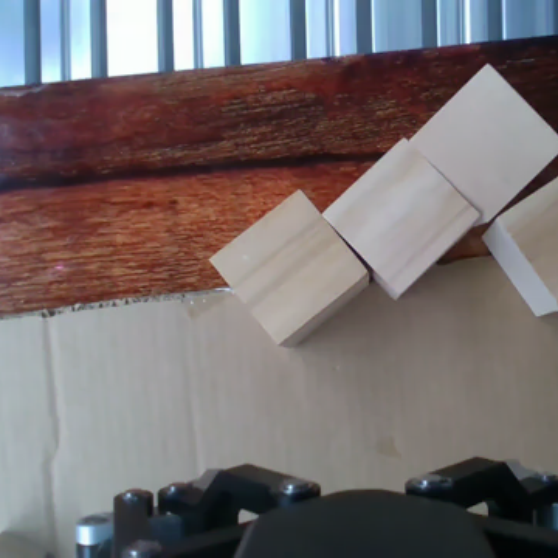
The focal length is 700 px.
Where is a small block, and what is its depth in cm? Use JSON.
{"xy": [293, 272], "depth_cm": 36.1}
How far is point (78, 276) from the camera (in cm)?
42.1
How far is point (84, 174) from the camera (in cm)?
42.2
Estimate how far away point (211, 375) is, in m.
0.418
